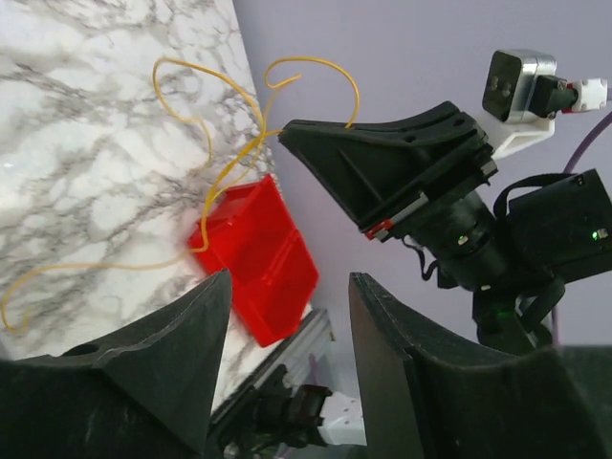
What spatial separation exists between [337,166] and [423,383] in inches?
7.94

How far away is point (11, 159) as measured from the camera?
1.240 feet

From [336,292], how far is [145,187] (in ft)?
1.674

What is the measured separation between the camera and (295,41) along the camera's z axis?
73.7 cm

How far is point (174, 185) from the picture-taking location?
557mm

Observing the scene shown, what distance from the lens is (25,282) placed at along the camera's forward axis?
0.377m

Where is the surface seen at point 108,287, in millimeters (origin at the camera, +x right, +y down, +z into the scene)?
(-243, 65, 452)

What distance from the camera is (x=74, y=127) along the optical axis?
436mm

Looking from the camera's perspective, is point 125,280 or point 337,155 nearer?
point 337,155

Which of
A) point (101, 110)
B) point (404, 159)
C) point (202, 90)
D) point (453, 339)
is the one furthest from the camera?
point (202, 90)

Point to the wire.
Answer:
[234, 163]

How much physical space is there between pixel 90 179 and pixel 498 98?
0.438m

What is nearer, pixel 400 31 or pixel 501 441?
pixel 501 441

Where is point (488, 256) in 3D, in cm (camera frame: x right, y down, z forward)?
(13.7, 1.7, 28.5)

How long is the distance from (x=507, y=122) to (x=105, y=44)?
491mm

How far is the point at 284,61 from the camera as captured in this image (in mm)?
758

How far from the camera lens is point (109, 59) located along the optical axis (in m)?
0.484

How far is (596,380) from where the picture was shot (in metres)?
0.032
